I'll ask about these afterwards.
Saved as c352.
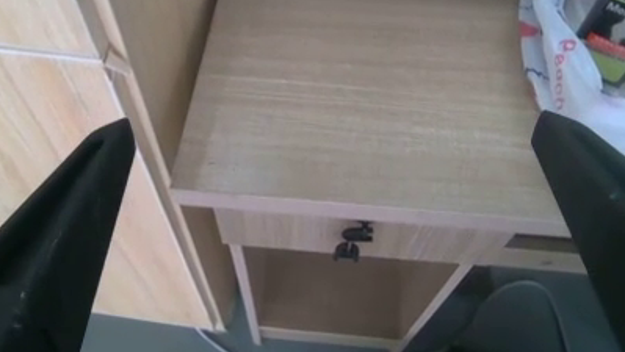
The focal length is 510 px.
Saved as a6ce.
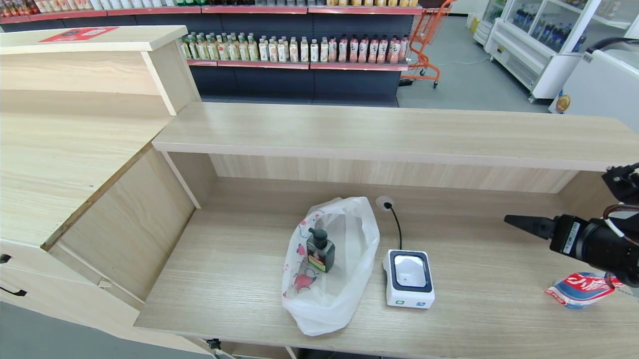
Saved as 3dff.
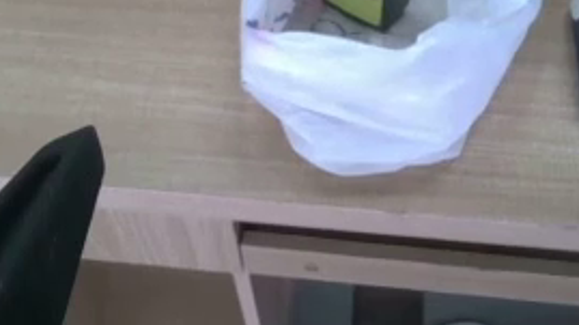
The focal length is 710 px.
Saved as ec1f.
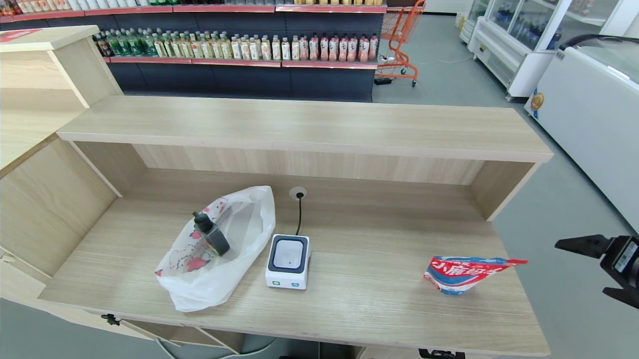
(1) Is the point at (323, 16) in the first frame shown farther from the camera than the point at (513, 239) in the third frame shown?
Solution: Yes.
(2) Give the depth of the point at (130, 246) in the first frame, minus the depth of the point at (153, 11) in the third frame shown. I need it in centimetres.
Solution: 12.1 centimeters.
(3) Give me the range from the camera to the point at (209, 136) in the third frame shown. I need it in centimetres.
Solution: About 47.8 centimeters.
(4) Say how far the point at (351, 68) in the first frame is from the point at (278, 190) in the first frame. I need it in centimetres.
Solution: About 15.8 centimeters.
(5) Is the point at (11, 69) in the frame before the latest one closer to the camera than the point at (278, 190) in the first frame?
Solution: No.
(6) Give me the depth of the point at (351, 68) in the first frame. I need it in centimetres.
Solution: About 51.1 centimeters.
